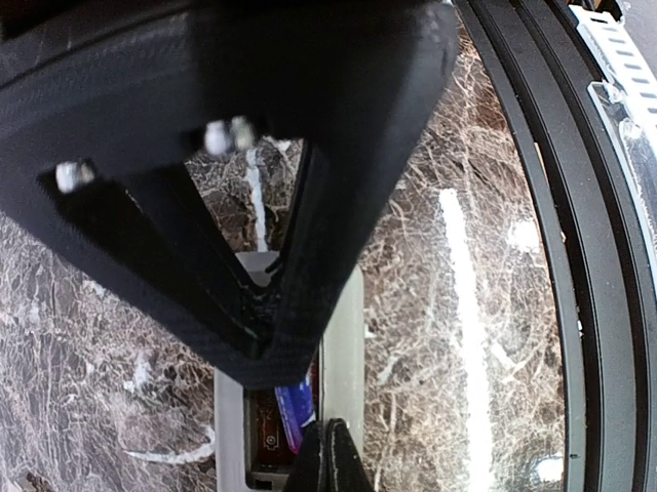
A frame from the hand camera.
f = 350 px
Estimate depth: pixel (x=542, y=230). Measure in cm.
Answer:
12.2 centimeters
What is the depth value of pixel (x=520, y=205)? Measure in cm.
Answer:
12.6 centimeters
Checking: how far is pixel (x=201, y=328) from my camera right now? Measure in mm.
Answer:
65 millimeters
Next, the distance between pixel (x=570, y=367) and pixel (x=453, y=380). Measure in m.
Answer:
0.050 meters
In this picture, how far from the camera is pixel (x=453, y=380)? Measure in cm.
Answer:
11.3 centimeters
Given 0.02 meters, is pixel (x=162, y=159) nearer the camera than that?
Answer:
no
